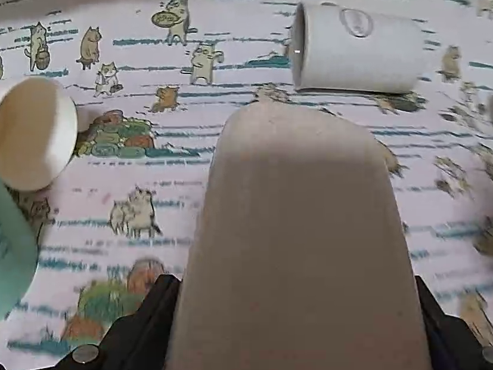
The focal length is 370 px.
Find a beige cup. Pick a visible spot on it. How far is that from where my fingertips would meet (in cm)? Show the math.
Where the fingertips would meet: at (285, 280), depth ≈ 13.1 cm
Beige cup: at (299, 342), depth ≈ 7.2 cm
Forward = object depth - fingertip depth = 7.2 - 13.1 = -5.9 cm
Right of the fingertips ≈ 0.3 cm
Down from the fingertips ≈ -0.1 cm
Straight-line distance = √(forward² + right² + down²) = √((-5.9)² + 0.3² + (-0.1)²) = 5.9 cm
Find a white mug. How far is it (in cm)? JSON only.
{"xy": [24, 124], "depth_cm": 21.3}
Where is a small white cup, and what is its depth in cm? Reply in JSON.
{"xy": [346, 49], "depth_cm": 28.3}
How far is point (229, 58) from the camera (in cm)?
34.6
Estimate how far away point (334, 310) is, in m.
0.079
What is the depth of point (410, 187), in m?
0.251
